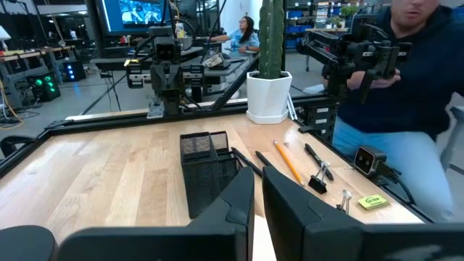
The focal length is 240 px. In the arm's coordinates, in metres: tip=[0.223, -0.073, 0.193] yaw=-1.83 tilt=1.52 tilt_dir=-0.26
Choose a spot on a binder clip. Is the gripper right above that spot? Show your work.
Binder clip: at (316, 183)
Where the gripper would land: below the image
Offset right in the image ≈ 0.130 m
Offset up in the image ≈ 0.253 m
Image right, in the arm's axes = (cos(yaw), sin(yaw)) = (cos(-1.83), sin(-1.83)) = (-0.256, -0.967)
Image up, in the arm's axes = (-sin(yaw), cos(yaw)) = (0.967, -0.256)
Move = offset right × image right + offset up × image up = 0.130 × (-0.256, -0.967) + 0.253 × (0.967, -0.256) = (0.211, -0.190) m
Target = tip + move = (0.223, -0.073) + (0.211, -0.190) = (0.434, -0.263) m
Distance to move = √(0.211² + (-0.190)²) = 0.284 m
Lined up (within 0.02 m)? 0.284 ≥ 0.02, so no
